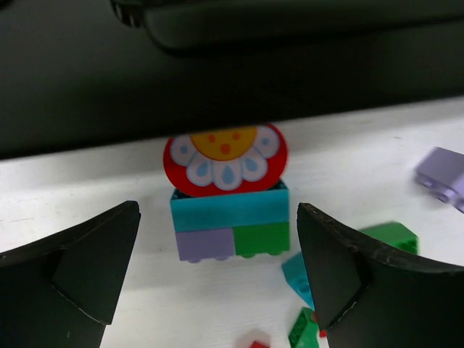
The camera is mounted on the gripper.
To grasp the green brick at pixel (270, 238), the jaws have to slide right.
The lilac brick at pixel (197, 246) is positioned to the gripper's left.
To line up with the light blue lego at pixel (263, 206), the gripper must shift right.
